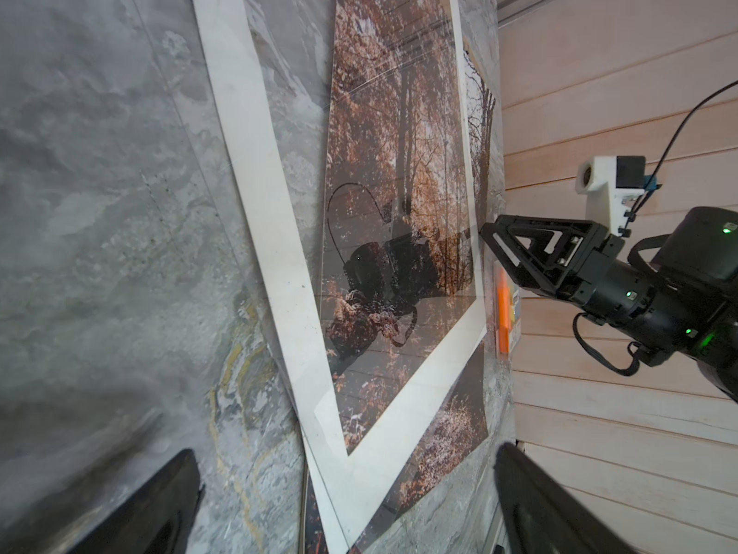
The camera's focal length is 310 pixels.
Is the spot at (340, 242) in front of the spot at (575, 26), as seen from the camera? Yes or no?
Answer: yes
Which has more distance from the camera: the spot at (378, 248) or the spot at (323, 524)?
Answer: the spot at (378, 248)
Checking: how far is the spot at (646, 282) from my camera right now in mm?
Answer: 317 millimetres
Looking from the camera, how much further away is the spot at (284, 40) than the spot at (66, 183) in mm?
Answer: 65 millimetres
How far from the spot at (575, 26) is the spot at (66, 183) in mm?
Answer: 652 millimetres
